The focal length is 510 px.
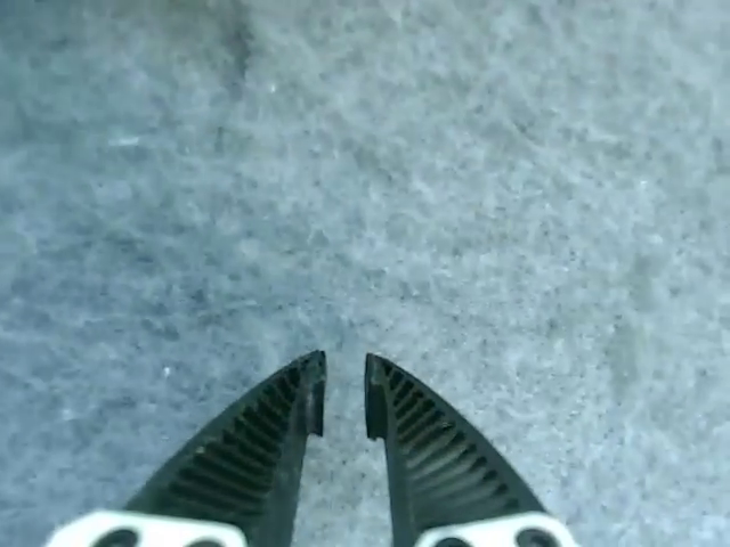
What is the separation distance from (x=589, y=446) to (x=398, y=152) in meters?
0.095

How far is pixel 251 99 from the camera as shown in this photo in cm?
12.8

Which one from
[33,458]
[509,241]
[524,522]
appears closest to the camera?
[524,522]

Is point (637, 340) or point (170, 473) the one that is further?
point (637, 340)

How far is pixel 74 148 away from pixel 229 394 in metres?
0.068

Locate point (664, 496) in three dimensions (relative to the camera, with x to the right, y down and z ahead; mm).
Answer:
(80, 63, 145)

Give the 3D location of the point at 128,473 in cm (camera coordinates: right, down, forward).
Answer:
(-5.7, 4.6, 11.8)

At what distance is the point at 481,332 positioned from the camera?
13.7 centimetres

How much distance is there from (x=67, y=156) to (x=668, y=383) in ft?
0.550

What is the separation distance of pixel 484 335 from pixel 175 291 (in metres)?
0.079

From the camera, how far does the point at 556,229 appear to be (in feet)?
0.467

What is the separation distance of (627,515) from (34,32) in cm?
19.5

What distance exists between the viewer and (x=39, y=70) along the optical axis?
119mm

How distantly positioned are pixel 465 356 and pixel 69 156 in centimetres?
10.8

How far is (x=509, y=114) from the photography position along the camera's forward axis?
14.1 cm

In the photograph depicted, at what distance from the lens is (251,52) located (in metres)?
0.129

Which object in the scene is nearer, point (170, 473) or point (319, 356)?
point (170, 473)

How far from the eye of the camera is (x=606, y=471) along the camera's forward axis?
0.142m

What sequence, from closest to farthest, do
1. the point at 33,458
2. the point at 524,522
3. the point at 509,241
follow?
the point at 524,522 < the point at 33,458 < the point at 509,241

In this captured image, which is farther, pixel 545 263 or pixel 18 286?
pixel 545 263

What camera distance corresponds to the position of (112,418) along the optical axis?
118 millimetres

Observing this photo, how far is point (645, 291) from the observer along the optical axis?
5.79 inches

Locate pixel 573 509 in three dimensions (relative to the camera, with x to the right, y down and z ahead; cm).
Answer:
(5.2, 6.4, 13.9)
